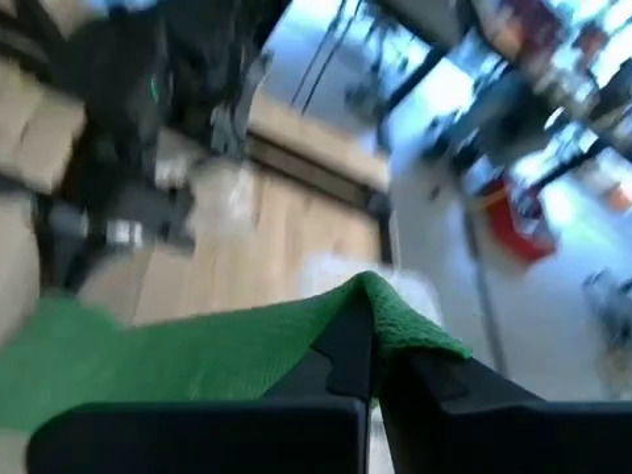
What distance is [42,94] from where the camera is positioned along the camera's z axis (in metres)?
0.537

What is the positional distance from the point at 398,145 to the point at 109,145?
96.16 inches

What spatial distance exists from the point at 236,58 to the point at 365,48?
108.69 inches

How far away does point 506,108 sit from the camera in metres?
2.567

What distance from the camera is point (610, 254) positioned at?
12.146ft

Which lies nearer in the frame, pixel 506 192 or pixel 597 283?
pixel 506 192

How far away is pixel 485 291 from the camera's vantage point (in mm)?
2396

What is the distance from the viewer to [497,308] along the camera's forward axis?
238.3 cm

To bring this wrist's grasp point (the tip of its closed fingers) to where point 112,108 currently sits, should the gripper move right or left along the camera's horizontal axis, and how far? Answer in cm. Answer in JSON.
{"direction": "left", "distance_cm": 15.0}

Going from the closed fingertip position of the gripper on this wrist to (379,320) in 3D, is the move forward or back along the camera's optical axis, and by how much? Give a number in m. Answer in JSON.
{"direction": "back", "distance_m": 0.021}

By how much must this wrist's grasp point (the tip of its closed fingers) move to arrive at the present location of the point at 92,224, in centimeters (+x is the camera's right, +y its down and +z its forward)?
(-18.4, -2.8, 21.9)

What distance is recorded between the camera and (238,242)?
0.589 m

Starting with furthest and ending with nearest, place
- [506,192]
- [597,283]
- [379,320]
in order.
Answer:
[597,283] > [506,192] > [379,320]

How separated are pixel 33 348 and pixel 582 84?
249.9cm

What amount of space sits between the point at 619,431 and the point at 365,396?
33 millimetres

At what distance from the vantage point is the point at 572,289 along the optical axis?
2990mm

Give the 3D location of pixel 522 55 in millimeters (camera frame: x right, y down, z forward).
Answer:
(1001, -879, 2008)

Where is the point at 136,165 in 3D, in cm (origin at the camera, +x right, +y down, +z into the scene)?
(-13.5, -5.4, 32.5)

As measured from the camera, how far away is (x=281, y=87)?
2.316m

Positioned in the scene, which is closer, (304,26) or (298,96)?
(298,96)

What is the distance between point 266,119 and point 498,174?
2.490 meters

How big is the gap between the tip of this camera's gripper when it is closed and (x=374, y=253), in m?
0.629

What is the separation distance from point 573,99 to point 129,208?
7.559ft

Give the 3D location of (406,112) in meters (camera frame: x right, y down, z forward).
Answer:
(0.617, -0.848, 2.868)

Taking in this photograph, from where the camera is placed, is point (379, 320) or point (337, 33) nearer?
point (379, 320)

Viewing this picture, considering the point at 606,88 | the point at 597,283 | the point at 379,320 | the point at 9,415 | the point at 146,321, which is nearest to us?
the point at 379,320

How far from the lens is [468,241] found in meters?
2.542
